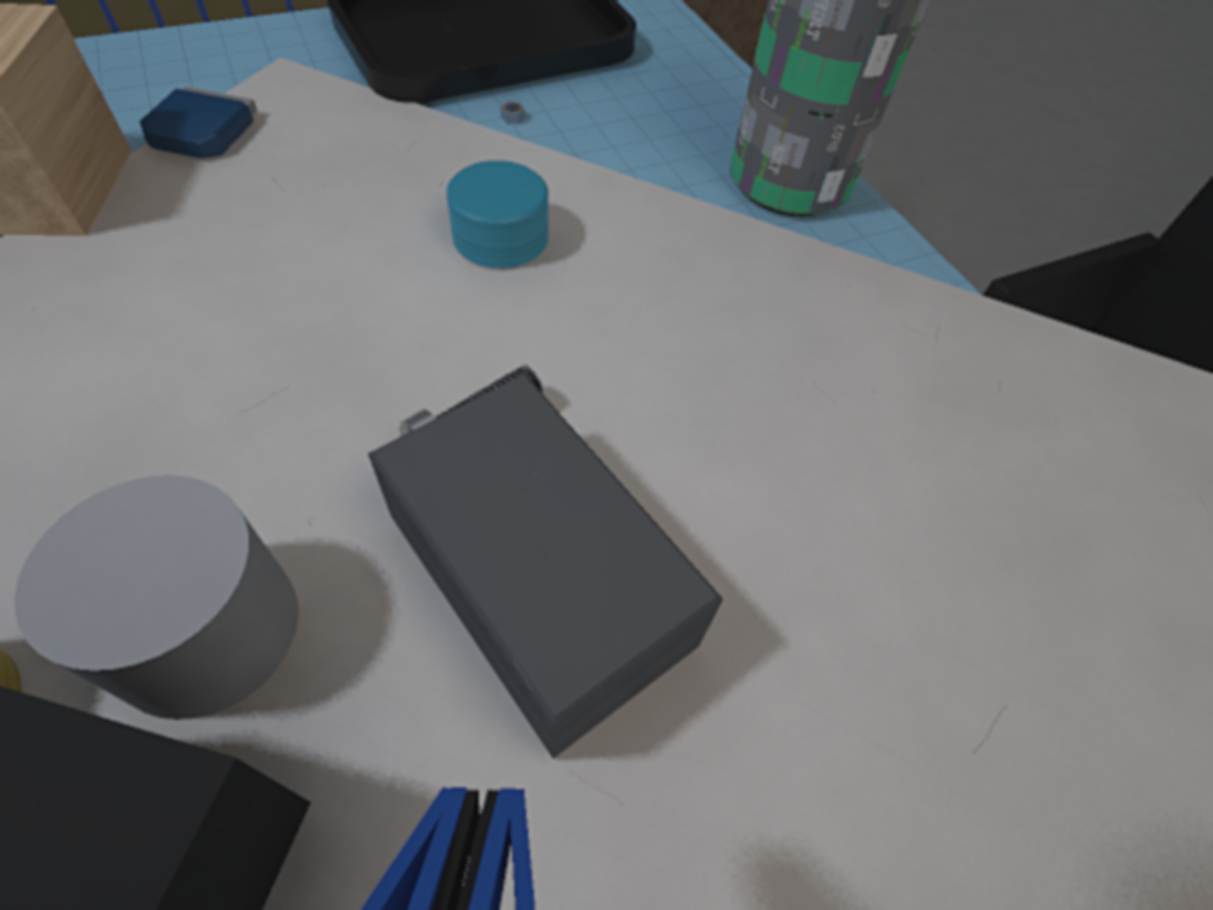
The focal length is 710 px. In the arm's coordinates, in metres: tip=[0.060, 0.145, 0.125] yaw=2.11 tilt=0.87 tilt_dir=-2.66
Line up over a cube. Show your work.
Cube: pixel (131, 818)
Going straight down, the gripper lands at: (510, 860)
Error right in the image ≈ -0.059 m
Error up in the image ≈ 0.000 m
Image right, in the arm's axes = (cos(yaw), sin(yaw)) = (cos(2.11), sin(2.11)) = (-0.513, 0.858)
Image up, in the arm's axes = (-sin(yaw), cos(yaw)) = (-0.858, -0.513)
Move = error right * image right + error up * image up = -0.059 * (-0.513, 0.858) + 0.000 * (-0.858, -0.513) = (0.030, -0.051) m
New position = tip + move = (0.060, 0.145) + (0.030, -0.051) = (0.090, 0.094) m
Length of the move = sqrt(0.030^2 + (-0.051)^2) = 0.059 m
Lined up to begin with (within 0.02 m)? 0.059 >= 0.02, so no
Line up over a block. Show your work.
Block: pixel (544, 558)
Going straight down, the gripper lands at: (510, 860)
Error right in the image ≈ 0.003 m
Error up in the image ≈ 0.056 m
Image right, in the arm's axes = (cos(yaw), sin(yaw)) = (cos(2.11), sin(2.11)) = (-0.513, 0.858)
Image up, in the arm's axes = (-sin(yaw), cos(yaw)) = (-0.858, -0.513)
Move = error right * image right + error up * image up = 0.003 * (-0.513, 0.858) + 0.056 * (-0.858, -0.513) = (-0.050, -0.026) m
New position = tip + move = (0.060, 0.145) + (-0.050, -0.026) = (0.010, 0.119) m
Length of the move = sqrt((-0.050)^2 + (-0.026)^2) = 0.056 m
Lined up to begin with (within 0.02 m)? 0.056 >= 0.02, so no
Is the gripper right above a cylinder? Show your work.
Cylinder: pixel (160, 598)
Going straight down, the gripper lands at: (510, 860)
Error right in the image ≈ -0.073 m
Error up in the image ≈ 0.041 m
Image right, in the arm's axes = (cos(yaw), sin(yaw)) = (cos(2.11), sin(2.11)) = (-0.513, 0.858)
Image up, in the arm's axes = (-sin(yaw), cos(yaw)) = (-0.858, -0.513)
Move = error right * image right + error up * image up = -0.073 * (-0.513, 0.858) + 0.041 * (-0.858, -0.513) = (0.002, -0.084) m
New position = tip + move = (0.060, 0.145) + (0.002, -0.084) = (0.062, 0.061) m
Length of the move = sqrt(0.002^2 + (-0.084)^2) = 0.084 m
Lined up (within 0.02 m)? 0.084 >= 0.02, so no
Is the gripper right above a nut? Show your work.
Nut: pixel (512, 112)
Going straight down, the gripper lands at: (510, 860)
Error right in the image ≈ -0.027 m
Error up in the image ≈ 0.289 m
Image right, in the arm's axes = (cos(yaw), sin(yaw)) = (cos(2.11), sin(2.11)) = (-0.513, 0.858)
Image up, in the arm's axes = (-sin(yaw), cos(yaw)) = (-0.858, -0.513)
Move = error right * image right + error up * image up = -0.027 * (-0.513, 0.858) + 0.289 * (-0.858, -0.513) = (-0.234, -0.171) m
New position = tip + move = (0.060, 0.145) + (-0.234, -0.171) = (-0.174, -0.026) m
Length of the move = sqrt((-0.234)^2 + (-0.171)^2) = 0.290 m
Lined up (within 0.02 m)? 0.290 >= 0.02, so no
